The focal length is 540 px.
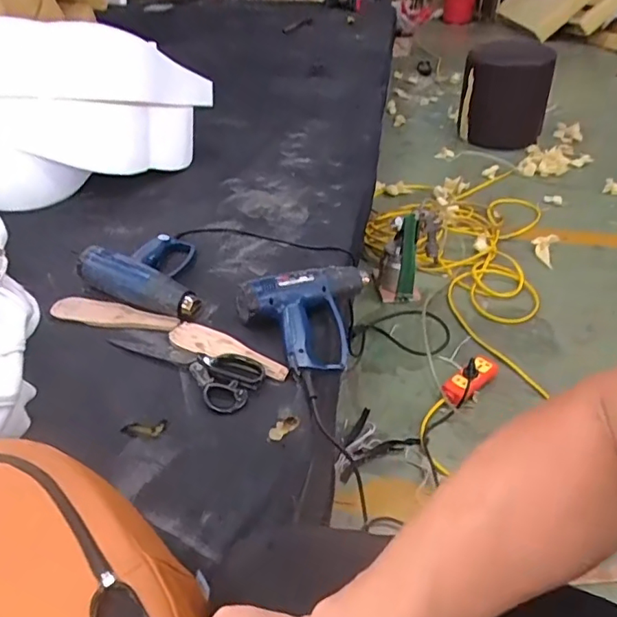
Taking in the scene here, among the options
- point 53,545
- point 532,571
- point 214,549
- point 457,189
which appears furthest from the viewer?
point 457,189

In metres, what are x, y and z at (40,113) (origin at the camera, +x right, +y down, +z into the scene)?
(-0.652, -0.474, 1.308)

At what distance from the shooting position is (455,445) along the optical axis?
3.620ft

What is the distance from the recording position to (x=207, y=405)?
77.1cm

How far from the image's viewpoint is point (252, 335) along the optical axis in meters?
0.921

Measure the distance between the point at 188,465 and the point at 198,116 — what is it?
3.692 feet

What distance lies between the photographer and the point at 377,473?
1.069 metres

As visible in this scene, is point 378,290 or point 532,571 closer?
point 532,571

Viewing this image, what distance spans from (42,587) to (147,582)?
0.142 metres

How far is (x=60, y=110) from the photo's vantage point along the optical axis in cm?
131.2

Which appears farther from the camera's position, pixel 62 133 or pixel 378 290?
pixel 378 290

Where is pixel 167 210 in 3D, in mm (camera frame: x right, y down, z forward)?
(-377, -261, 1435)

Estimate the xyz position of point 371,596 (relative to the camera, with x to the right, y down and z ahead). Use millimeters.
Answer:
(36, 166, 311)

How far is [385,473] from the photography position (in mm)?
1072

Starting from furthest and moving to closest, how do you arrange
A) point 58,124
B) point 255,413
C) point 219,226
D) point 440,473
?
1. point 58,124
2. point 219,226
3. point 440,473
4. point 255,413

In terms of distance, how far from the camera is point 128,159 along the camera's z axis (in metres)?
1.425

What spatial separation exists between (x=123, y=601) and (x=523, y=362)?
1.250m

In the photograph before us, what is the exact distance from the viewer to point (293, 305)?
0.899 metres

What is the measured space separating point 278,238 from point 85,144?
62.3 cm

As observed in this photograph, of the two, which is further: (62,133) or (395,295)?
(395,295)

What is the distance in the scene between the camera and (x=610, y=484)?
303 millimetres

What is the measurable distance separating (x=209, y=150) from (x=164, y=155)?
0.131m

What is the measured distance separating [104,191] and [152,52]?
36.3 centimetres
